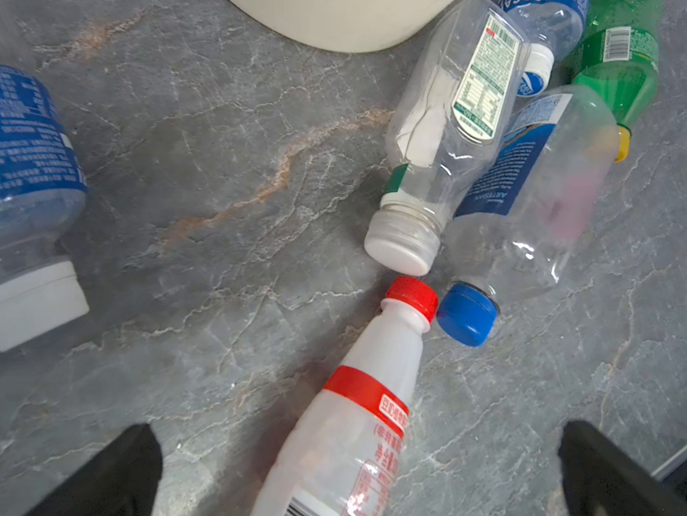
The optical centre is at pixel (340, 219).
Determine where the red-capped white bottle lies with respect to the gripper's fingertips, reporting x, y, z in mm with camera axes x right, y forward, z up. (-12, 75, -60)
